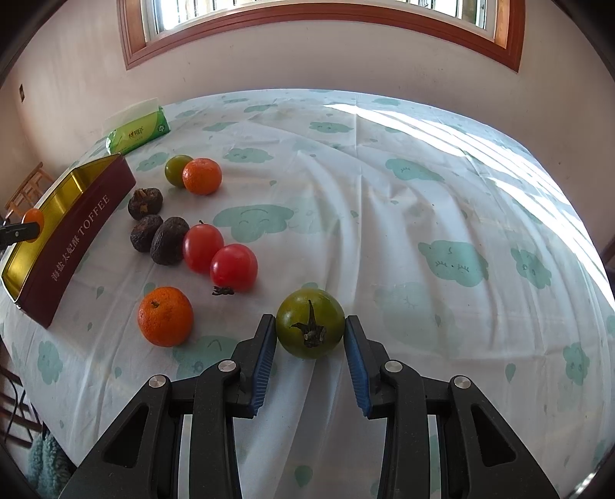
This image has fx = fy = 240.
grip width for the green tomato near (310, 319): 33 mm
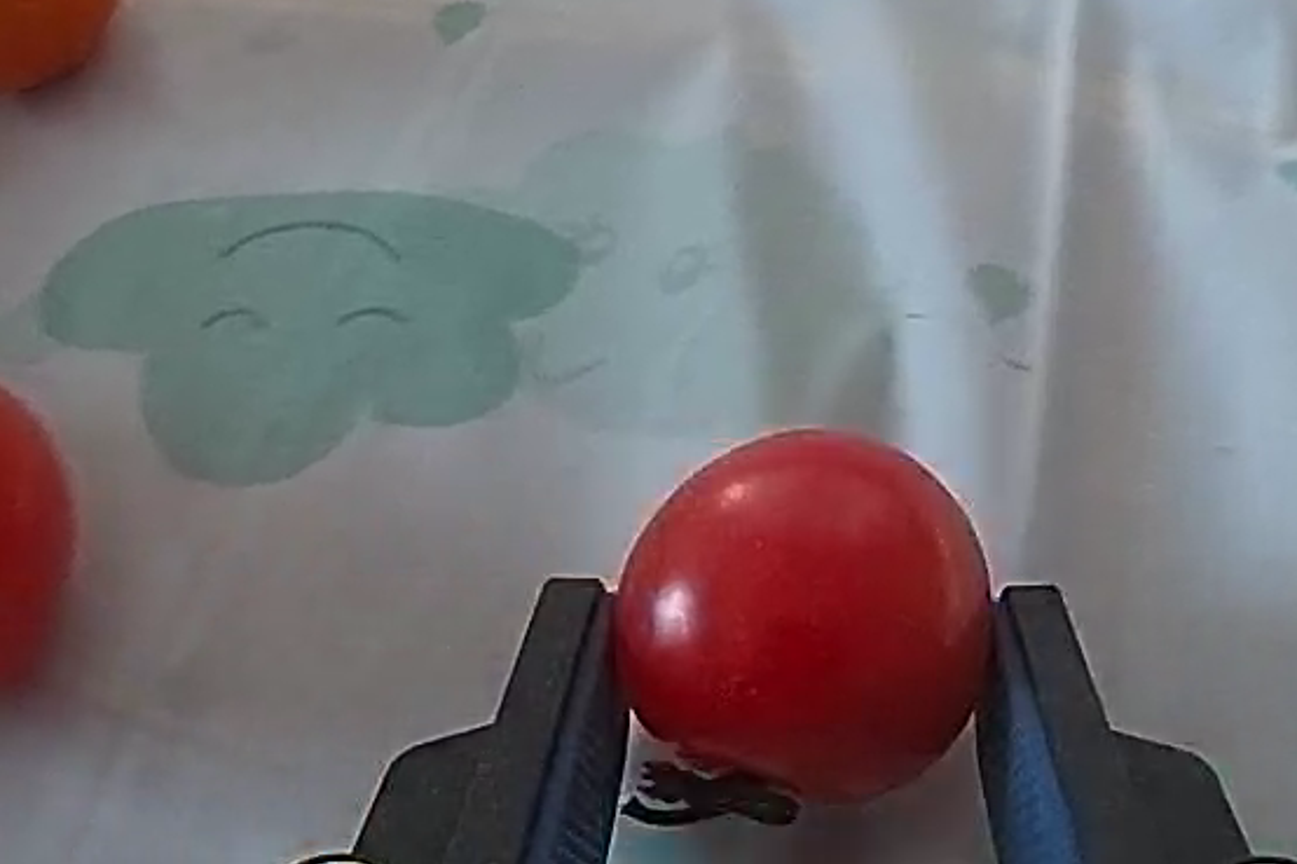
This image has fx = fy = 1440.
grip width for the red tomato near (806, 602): 29 mm
